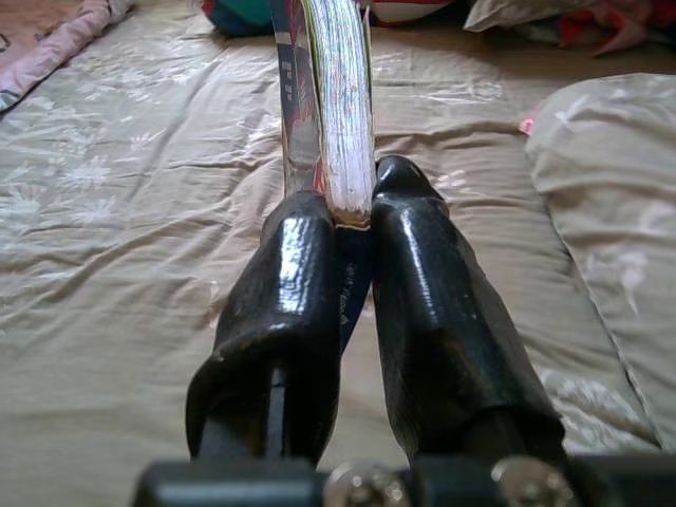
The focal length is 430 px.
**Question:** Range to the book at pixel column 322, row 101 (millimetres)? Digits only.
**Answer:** 84

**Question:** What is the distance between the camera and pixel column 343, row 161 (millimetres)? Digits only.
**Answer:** 81

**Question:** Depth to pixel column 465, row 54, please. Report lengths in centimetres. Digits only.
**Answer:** 83.1

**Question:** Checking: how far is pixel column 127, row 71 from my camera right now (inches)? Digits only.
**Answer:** 34.9

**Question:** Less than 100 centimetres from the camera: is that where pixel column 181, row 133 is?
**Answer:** yes

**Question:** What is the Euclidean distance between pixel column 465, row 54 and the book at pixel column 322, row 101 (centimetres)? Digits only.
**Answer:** 87.1

